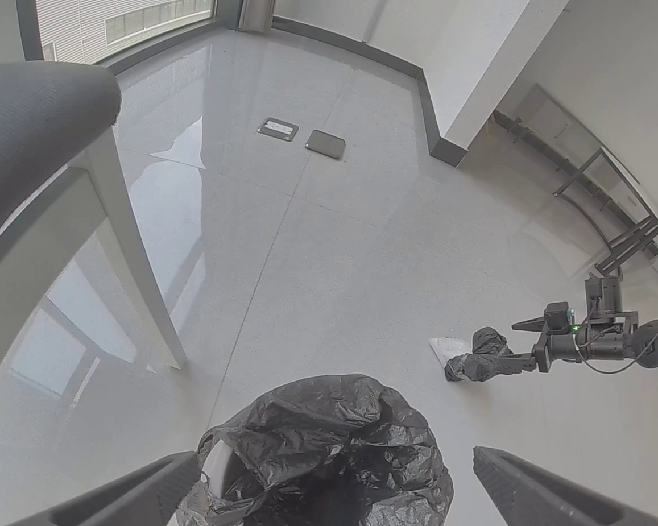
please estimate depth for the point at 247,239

about 64.6 cm

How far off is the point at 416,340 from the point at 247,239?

about 43.7 cm

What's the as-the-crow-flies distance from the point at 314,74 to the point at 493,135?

about 122.8 cm

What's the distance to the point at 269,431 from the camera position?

about 24.2 cm

